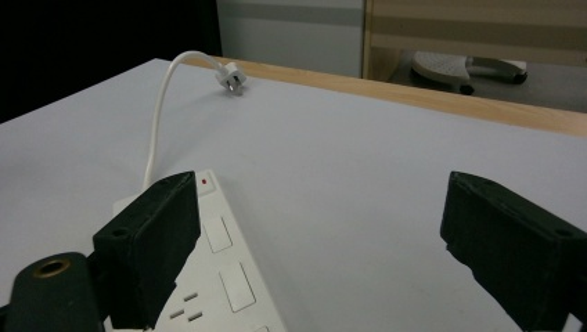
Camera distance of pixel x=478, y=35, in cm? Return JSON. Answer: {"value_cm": 113.9}
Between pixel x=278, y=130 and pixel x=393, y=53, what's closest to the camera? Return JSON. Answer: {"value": "pixel x=278, y=130"}
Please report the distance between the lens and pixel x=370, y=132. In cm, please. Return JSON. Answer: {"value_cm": 33.0}
